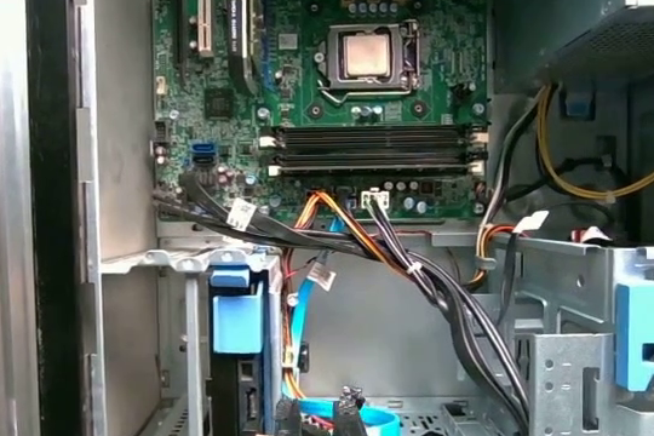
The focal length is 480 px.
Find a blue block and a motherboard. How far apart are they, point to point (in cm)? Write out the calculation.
Blue block: pixel (644, 302), depth: about 19.7 cm
Motherboard: pixel (321, 59), depth: about 34.7 cm
Difference across the image: about 19.8 cm
Depth difference = 34.7 - 19.7 = 15.0 cm
Distance = sqrt(difference across the image^2 + depth difference^2) = sqrt(19.8^2 + 15.0^2) = 24.8 cm
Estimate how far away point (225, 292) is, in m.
0.22
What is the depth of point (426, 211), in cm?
35.2
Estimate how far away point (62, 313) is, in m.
0.20
